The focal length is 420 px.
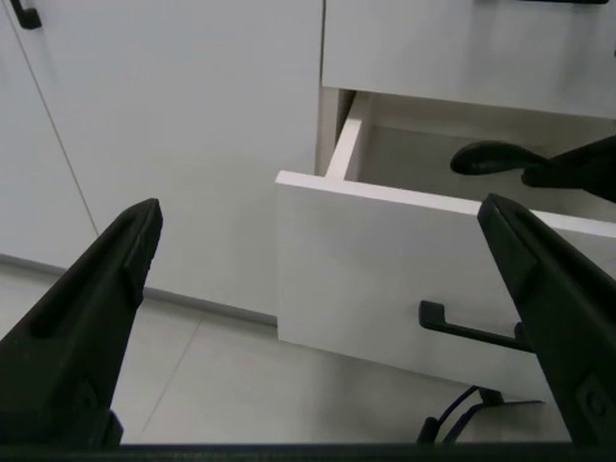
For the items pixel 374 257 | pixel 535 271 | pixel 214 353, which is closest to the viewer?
pixel 535 271

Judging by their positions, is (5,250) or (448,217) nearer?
(448,217)

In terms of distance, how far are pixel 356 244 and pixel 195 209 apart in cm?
33.5

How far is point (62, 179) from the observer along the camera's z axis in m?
0.627

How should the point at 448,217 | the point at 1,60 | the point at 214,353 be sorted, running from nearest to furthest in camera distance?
the point at 448,217 → the point at 1,60 → the point at 214,353

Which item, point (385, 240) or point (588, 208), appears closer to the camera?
point (385, 240)

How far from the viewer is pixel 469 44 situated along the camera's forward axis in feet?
1.296

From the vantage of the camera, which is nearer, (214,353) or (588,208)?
(588,208)

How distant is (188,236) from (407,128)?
37.6 cm

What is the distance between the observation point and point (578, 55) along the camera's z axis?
1.258 ft

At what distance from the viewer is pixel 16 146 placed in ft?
2.003

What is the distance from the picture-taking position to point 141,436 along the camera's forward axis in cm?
66.7

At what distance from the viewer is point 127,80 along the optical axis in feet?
1.632

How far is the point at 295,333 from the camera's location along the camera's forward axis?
42.2 cm

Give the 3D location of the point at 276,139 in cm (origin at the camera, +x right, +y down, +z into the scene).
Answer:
(-3.8, -10.9, 49.9)

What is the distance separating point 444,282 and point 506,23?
0.788 ft

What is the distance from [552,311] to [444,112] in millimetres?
570

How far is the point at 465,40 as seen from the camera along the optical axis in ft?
1.294

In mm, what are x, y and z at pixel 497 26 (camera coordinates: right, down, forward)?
(170, -184, 382)

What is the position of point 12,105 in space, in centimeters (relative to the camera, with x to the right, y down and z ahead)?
(-41.0, -17.4, 56.4)

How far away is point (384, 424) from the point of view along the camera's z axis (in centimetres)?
67.6

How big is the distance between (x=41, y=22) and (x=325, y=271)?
0.444 meters

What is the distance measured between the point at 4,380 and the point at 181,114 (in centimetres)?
48.4
